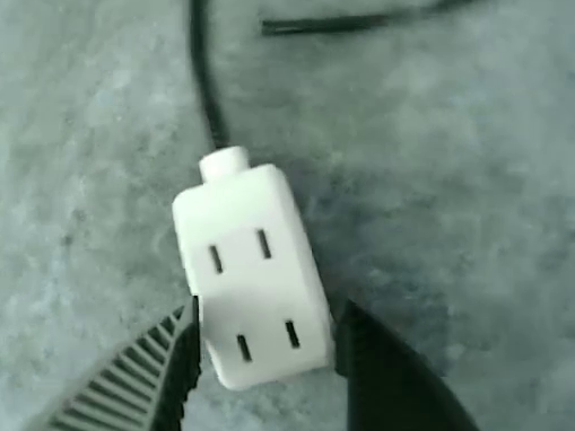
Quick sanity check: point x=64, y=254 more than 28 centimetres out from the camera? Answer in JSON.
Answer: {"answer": false}
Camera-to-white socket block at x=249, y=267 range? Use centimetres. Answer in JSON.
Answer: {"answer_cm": 11.1}
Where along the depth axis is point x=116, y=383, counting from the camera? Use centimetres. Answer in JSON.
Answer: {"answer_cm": 9.2}
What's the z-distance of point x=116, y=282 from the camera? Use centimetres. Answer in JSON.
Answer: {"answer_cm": 14.2}
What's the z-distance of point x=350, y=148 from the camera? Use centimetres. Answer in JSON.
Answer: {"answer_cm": 13.7}
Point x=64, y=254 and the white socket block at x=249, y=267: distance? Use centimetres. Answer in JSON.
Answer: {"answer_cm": 6.5}
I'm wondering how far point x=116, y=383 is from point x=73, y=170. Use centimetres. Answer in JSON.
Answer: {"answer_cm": 7.5}
